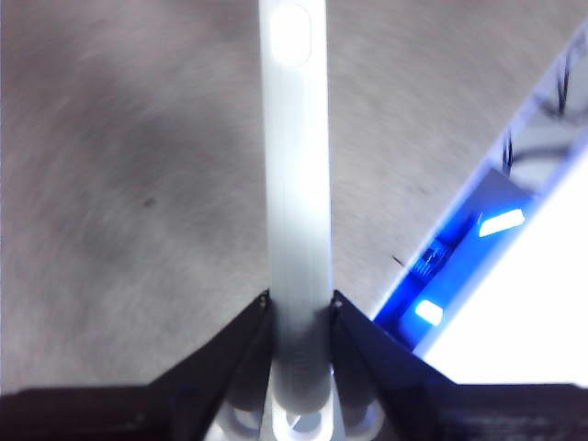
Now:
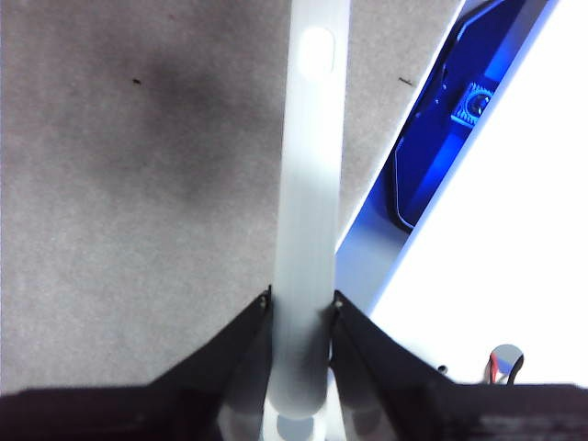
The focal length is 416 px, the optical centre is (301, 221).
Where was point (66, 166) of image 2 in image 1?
[49, 269]
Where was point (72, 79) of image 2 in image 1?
[85, 188]
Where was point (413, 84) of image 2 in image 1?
[403, 264]
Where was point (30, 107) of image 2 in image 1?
[31, 203]
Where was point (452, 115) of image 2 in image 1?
hidden
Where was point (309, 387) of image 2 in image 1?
moved
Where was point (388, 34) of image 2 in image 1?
[388, 218]
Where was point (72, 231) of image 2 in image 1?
[31, 336]
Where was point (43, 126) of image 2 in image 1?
[38, 224]
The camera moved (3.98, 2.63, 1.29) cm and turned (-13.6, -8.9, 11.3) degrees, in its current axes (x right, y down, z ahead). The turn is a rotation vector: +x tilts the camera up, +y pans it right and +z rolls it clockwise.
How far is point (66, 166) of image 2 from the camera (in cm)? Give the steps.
In image 1: (49, 269)
Lens distortion: small
Without the rotation = (49, 269) rotated by (13.6, 8.9, -11.3) degrees = (136, 209)
Shift in x = 136 - 66 = 70 px
Pixels from centre = 136 - 301 = -165 px
Depth = (focal length · move right - pixels from centre · move ahead) / shift = (416 · 3.98 - (-165) · 1.29) / 70 = (1655.68 - (-212.85)) / 70 = 1868.53 / 70 = 26.7 cm
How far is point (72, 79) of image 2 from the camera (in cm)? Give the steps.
In image 1: (85, 188)
Lens distortion: small
Without the rotation = (85, 188) rotated by (13.6, 8.9, -11.3) degrees = (144, 127)
Shift in x = 144 - 72 = 72 px
Pixels from centre = 144 - 301 = -157 px
Depth = (focal length · move right - pixels from centre · move ahead) / shift = (416 · 3.98 - (-157) · 1.29) / 72 = (1655.68 - (-202.53)) / 72 = 1858.21 / 72 = 25.8 cm
